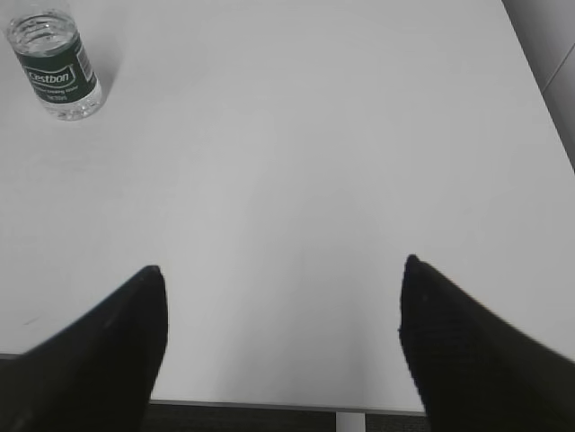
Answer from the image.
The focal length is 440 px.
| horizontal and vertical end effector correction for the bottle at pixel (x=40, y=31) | 19.6 cm to the left, then 4.8 cm up |
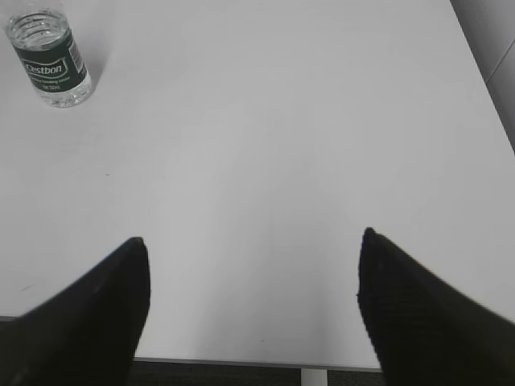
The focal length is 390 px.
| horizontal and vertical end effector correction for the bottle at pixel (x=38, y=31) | 19.5 cm to the left, then 4.5 cm up |
